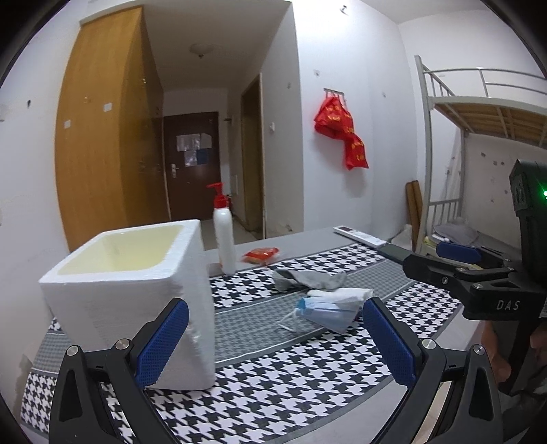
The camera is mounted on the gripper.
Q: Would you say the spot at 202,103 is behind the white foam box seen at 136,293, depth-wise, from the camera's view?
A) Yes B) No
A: A) Yes
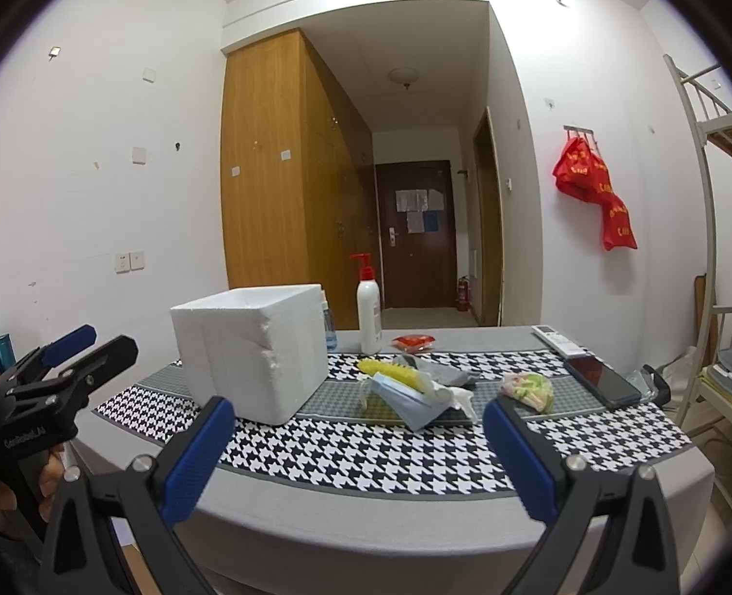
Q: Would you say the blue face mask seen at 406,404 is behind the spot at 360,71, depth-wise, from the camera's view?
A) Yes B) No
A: B) No
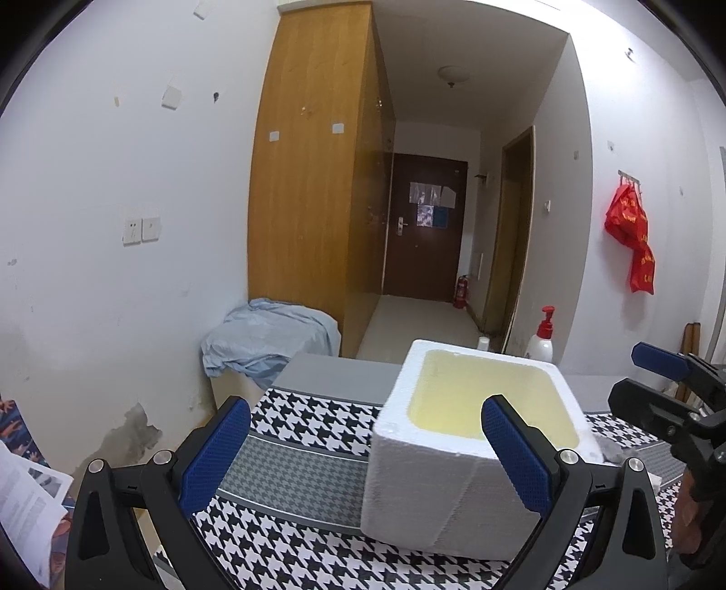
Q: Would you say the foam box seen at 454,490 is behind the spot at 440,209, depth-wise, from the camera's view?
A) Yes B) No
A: B) No
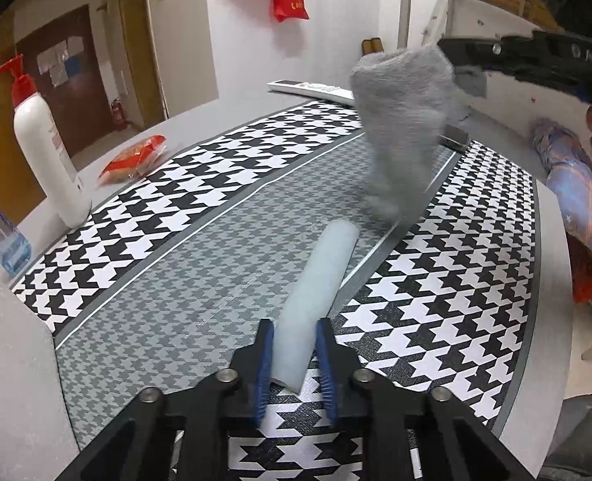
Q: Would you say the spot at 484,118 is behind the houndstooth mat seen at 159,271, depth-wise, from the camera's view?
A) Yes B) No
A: A) Yes
